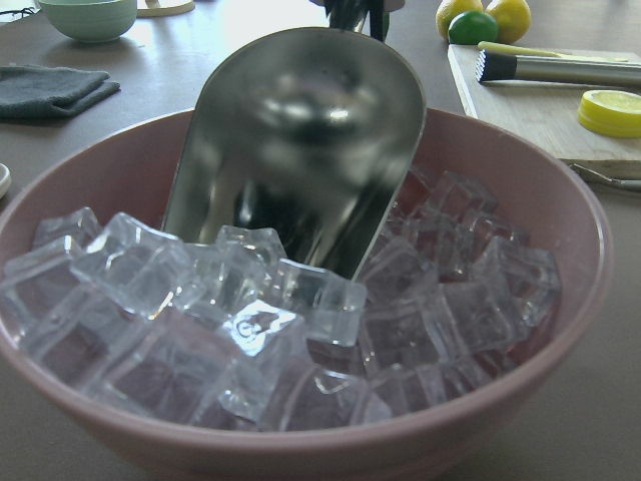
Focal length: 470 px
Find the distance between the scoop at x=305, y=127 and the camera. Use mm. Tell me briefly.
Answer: In camera coordinates, the scoop at x=305, y=127 has a depth of 211 millimeters.
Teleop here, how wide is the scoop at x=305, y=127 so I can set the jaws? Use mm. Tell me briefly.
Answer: The real-world width of the scoop at x=305, y=127 is close to 98 millimeters.
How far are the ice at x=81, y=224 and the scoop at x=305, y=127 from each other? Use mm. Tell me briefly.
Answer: The distance separating the ice at x=81, y=224 and the scoop at x=305, y=127 is roughly 102 millimeters.
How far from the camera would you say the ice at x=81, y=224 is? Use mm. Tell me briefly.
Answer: Along the camera's viewing axis, the ice at x=81, y=224 is 182 millimeters out.
